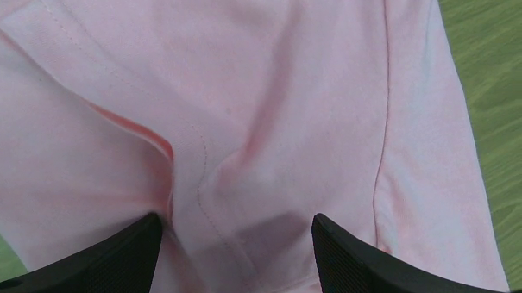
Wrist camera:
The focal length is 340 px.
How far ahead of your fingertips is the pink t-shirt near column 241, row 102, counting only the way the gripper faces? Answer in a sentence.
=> In the gripper's forward direction, the gap from the tips to the pink t-shirt near column 241, row 102 measures 41 millimetres.
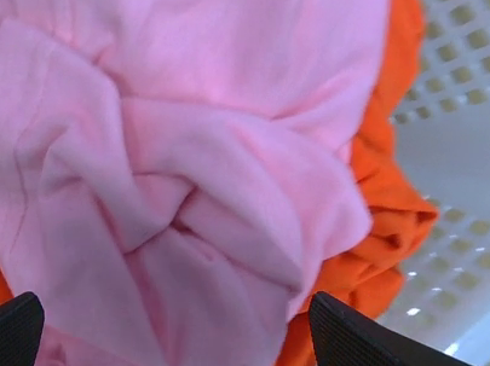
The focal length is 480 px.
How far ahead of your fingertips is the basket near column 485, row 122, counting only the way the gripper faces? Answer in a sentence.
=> In the gripper's forward direction, the gap from the tips to the basket near column 485, row 122 measures 68 millimetres.
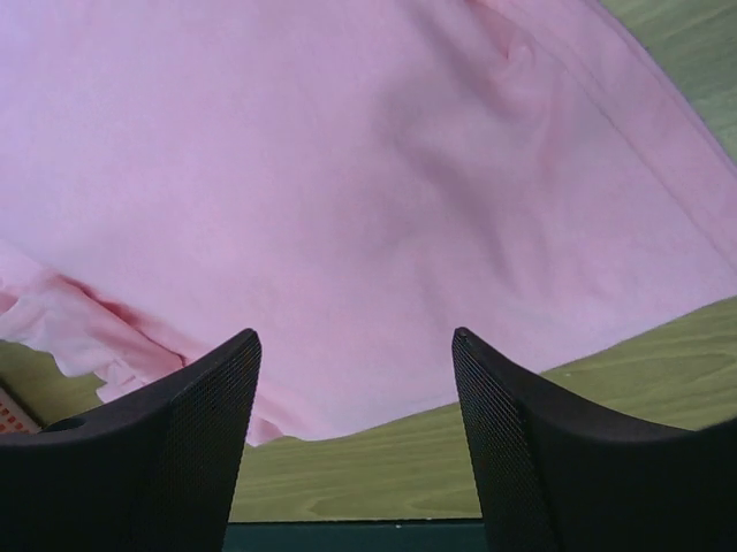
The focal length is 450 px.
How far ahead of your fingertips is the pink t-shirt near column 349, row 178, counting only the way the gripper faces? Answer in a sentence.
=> In the gripper's forward direction, the gap from the tips to the pink t-shirt near column 349, row 178 measures 122 millimetres.
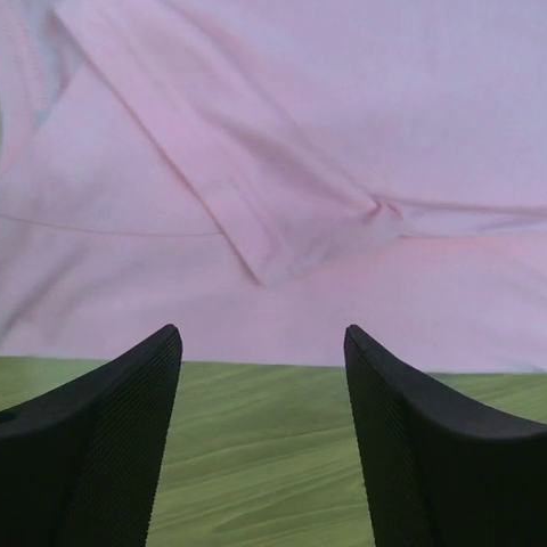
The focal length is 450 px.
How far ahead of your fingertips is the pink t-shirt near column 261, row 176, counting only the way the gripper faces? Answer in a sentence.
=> In the gripper's forward direction, the gap from the tips to the pink t-shirt near column 261, row 176 measures 114 millimetres.
